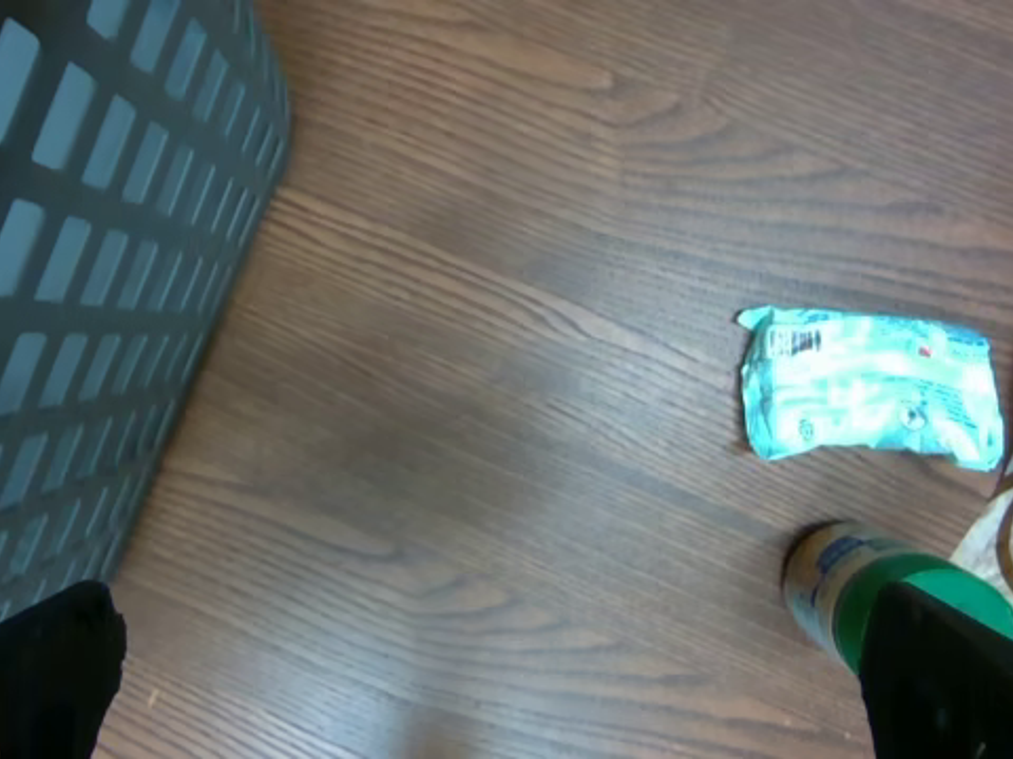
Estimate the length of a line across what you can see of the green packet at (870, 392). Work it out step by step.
Actual size ≈ 6.6 cm
Opposite edges: (868, 446), (874, 316)
Size in the image = √((874 − 868)² + (446 − 316)²) = 130 px
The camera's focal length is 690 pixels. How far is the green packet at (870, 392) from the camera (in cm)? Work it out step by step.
Distance from the camera = focal length × actual size ÷ size in the image = 690 × 6.6 ÷ 130 = 35.0 cm
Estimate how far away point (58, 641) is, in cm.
8.3
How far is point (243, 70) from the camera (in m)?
0.262
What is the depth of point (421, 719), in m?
0.390
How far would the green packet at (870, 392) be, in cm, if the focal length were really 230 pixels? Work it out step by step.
Distance from the camera = focal length × actual size ÷ size in the image = 230 × 6.6 ÷ 130 = 11.7 cm
